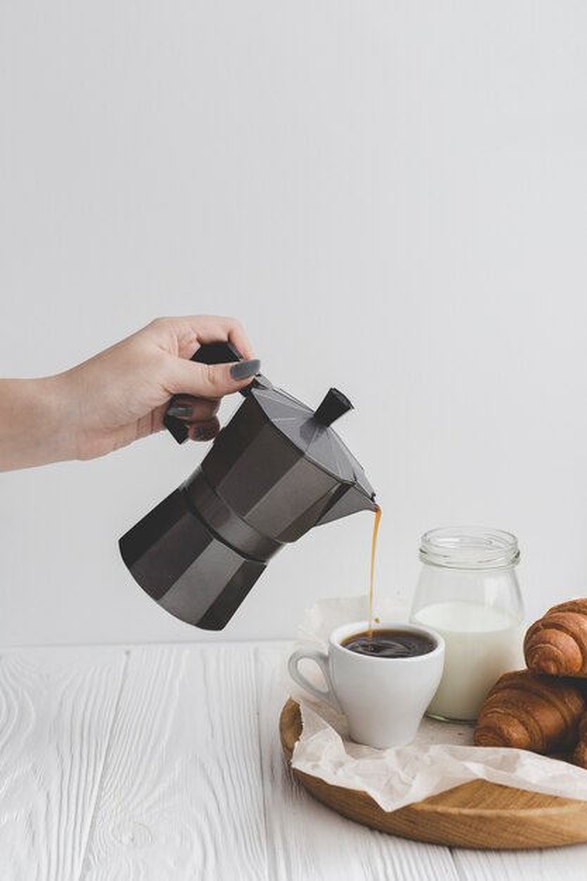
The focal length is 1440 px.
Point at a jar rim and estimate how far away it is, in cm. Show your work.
Location: (469, 548)
Opposite edges: (420, 546), (518, 549)
Size in pixels = sqrt((518 - 420)**2 + (549 - 546)**2) = 98 px
Actual size ~ 6.1 cm
Distance from the camera = focal length * actual size / size in pixels = 1440 * 6.1 / 98 = 89.6 cm
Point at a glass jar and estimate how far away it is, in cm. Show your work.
Location: (470, 612)
Opposite edges: (469, 527), (470, 721)
Size in pixels = sqrt((470 - 469)**2 + (721 - 527)**2) = 194 px
Actual size ~ 11.7 cm
Distance from the camera = focal length * actual size / size in pixels = 1440 * 11.7 / 194 = 86.8 cm
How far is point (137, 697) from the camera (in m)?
0.926
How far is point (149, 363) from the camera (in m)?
0.818
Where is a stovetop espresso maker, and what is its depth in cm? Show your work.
Location: (244, 501)
Opposite edges: (156, 600), (339, 391)
Size in pixels = sqrt((339 - 156)**2 + (600 - 391)**2) = 278 px
Actual size ~ 14.9 cm
Distance from the camera = focal length * actual size / size in pixels = 1440 * 14.9 / 278 = 77.2 cm
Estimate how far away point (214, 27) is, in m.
0.991
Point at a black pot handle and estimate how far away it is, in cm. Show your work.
Location: (209, 359)
Opposite edges: (169, 431), (234, 346)
Size in pixels = sqrt((234 - 169)**2 + (431 - 346)**2) = 107 px
Actual size ~ 6.2 cm
Distance from the camera = focal length * actual size / size in pixels = 1440 * 6.2 / 107 = 83.4 cm
